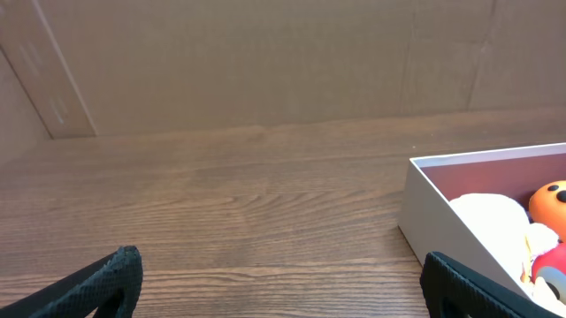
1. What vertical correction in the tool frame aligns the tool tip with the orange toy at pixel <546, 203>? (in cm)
9.0 centimetres down
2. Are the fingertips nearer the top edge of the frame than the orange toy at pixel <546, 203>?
no
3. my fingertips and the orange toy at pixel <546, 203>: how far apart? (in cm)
31.9 centimetres
